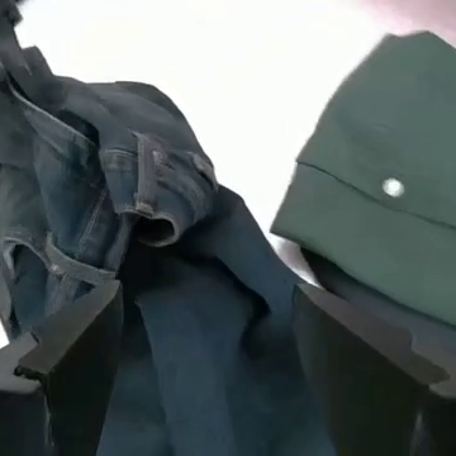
you're the gripper. is the cloth seen at [426, 202] less than 13 cm from your fingertips? Yes or no?
No
